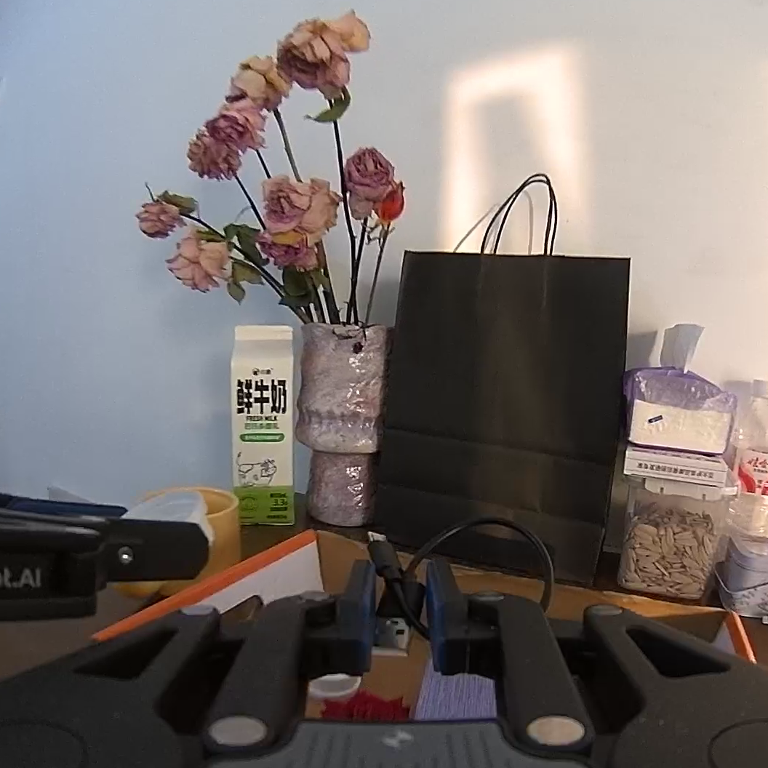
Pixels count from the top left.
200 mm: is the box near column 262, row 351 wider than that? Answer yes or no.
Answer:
no
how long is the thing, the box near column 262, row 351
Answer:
I'd put the box near column 262, row 351 at 237 mm.
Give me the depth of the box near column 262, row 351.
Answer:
It's roughly 604 mm from the lens.
